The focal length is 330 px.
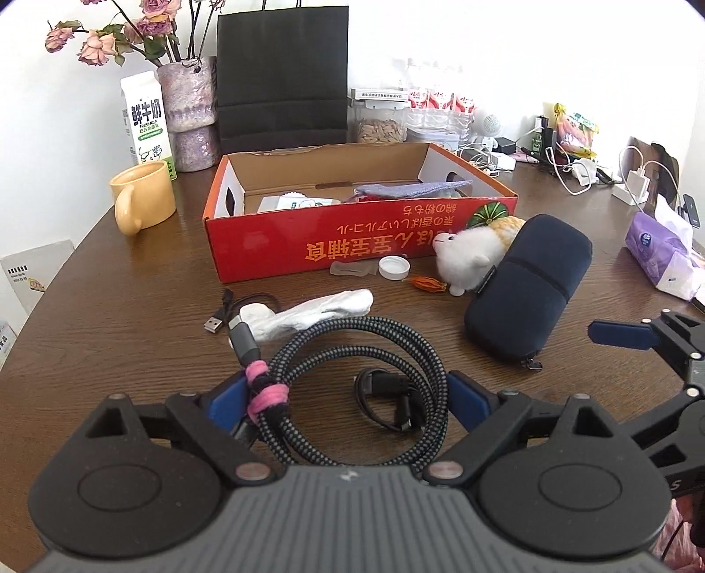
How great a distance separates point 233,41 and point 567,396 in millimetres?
719

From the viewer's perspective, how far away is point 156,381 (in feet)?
0.70

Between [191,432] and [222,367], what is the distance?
0.17m

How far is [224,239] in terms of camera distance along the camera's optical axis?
0.27m

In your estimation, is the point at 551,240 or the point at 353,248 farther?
the point at 353,248

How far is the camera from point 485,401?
4.13 inches

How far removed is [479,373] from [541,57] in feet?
2.96

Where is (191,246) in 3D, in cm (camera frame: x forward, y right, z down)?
(36.2, -19.2, -5.8)

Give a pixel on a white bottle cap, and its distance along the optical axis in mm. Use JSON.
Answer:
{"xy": [393, 267], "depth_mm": 317}

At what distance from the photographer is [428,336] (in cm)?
26.0

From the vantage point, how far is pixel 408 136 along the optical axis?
651 mm

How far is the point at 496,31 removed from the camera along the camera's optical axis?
1.846 ft

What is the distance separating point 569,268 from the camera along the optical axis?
231mm

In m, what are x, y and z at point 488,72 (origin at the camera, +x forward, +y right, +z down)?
(0.638, 0.349, -0.560)

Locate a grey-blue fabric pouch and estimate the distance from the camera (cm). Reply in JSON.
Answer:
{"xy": [414, 187], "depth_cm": 35.6}

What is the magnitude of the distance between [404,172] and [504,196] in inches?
8.37

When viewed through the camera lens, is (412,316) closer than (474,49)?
Yes

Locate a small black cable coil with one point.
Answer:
(388, 399)

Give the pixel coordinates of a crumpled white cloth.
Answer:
[317, 315]

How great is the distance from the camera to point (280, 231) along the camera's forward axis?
0.28 metres

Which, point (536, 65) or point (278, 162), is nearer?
point (278, 162)

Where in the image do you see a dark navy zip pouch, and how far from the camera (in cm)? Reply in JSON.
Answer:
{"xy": [529, 287], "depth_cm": 23.6}
